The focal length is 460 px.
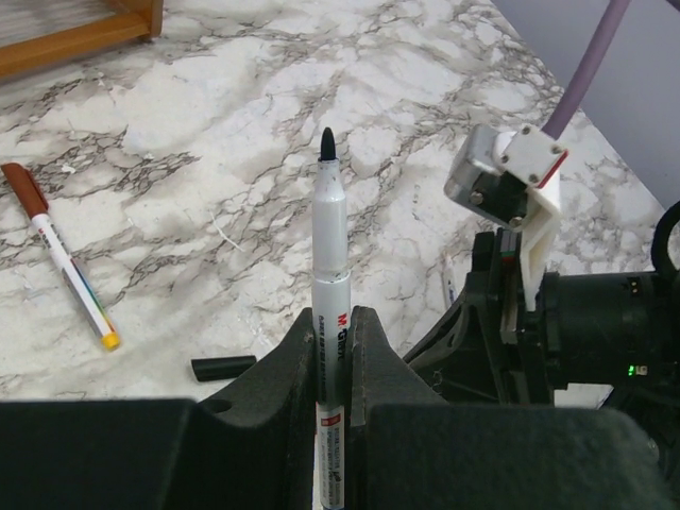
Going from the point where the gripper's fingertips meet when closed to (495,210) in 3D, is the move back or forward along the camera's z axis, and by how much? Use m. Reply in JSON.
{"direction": "forward", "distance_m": 0.045}

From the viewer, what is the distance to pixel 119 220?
33.0cm

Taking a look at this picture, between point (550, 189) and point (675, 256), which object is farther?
point (675, 256)

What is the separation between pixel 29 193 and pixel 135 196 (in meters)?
0.064

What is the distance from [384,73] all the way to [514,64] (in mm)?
241

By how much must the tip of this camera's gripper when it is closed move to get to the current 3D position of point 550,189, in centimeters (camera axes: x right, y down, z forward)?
(8.7, -4.7, 3.6)

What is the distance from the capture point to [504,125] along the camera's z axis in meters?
0.561

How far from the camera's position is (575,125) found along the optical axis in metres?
0.629

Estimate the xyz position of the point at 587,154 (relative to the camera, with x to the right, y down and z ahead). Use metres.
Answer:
(0.335, -0.136, 0.608)

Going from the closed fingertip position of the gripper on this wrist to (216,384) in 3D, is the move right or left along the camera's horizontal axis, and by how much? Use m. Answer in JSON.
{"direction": "left", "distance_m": 0.081}

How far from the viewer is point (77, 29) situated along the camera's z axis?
36.1cm

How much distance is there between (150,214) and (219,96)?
0.445ft

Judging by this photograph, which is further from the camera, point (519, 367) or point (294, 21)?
point (294, 21)

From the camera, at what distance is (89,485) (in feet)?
0.100

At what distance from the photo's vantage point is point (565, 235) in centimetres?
51.3

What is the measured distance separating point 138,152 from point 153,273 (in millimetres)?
102

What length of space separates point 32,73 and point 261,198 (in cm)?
19.2

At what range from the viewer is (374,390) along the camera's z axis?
81 mm

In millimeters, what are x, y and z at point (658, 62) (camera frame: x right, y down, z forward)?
(430, -261, 601)

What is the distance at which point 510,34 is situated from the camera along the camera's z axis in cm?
67.2

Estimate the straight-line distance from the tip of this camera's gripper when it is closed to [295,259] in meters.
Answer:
0.223

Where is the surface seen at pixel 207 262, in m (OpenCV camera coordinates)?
(-0.096, 0.006, 0.340)

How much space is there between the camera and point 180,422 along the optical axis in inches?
1.30

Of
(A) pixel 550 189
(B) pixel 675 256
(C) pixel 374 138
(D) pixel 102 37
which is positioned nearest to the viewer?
(A) pixel 550 189

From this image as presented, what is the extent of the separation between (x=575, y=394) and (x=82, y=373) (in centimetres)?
40.3

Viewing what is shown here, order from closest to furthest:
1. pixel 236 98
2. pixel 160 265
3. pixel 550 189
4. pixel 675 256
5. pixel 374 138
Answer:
pixel 550 189 < pixel 160 265 < pixel 236 98 < pixel 374 138 < pixel 675 256

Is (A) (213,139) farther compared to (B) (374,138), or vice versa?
(B) (374,138)
